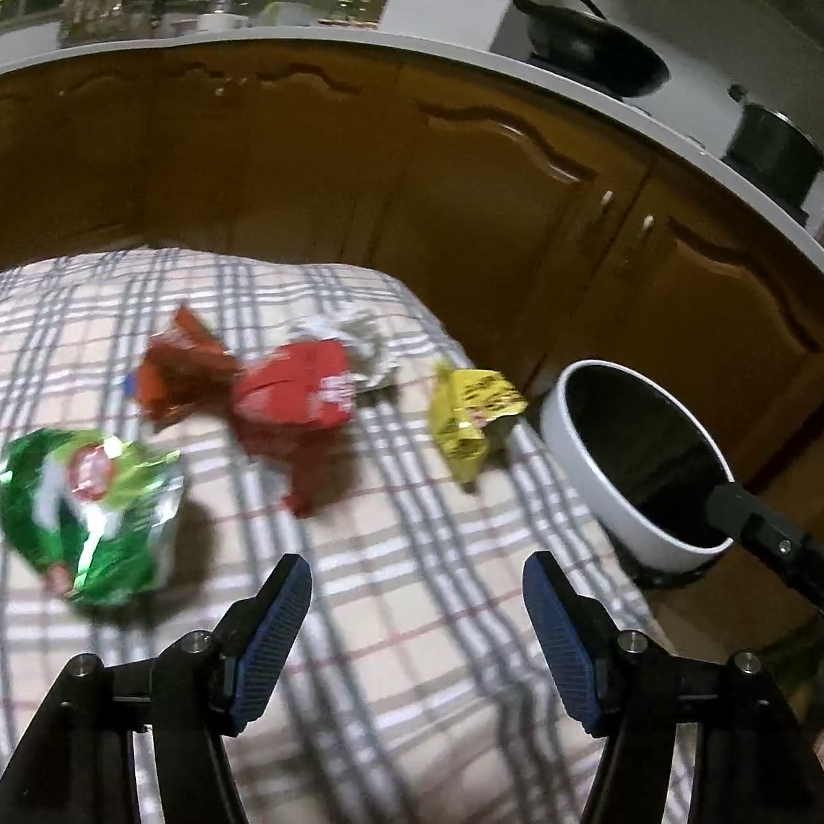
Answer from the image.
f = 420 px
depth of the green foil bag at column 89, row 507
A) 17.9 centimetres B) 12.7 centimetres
B
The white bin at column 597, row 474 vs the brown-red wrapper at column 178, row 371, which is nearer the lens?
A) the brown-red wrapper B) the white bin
A
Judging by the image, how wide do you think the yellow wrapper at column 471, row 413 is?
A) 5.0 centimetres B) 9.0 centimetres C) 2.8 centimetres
A
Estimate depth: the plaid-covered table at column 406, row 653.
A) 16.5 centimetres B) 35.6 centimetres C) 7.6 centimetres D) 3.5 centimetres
A
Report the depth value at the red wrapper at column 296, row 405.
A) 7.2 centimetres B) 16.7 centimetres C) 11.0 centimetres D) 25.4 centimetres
B
